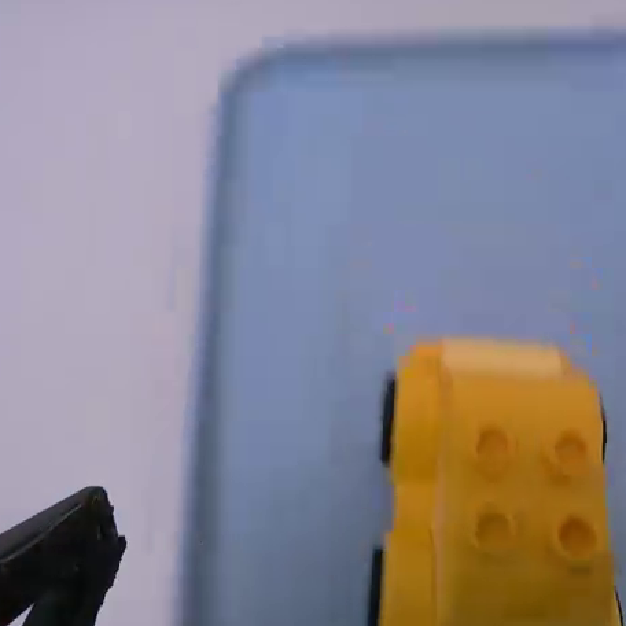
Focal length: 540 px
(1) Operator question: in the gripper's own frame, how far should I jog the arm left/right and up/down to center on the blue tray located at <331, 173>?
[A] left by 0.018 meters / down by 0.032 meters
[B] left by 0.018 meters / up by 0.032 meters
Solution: B
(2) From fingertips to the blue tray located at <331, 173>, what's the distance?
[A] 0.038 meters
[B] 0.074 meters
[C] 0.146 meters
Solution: C
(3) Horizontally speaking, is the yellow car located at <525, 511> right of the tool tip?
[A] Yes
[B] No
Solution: A
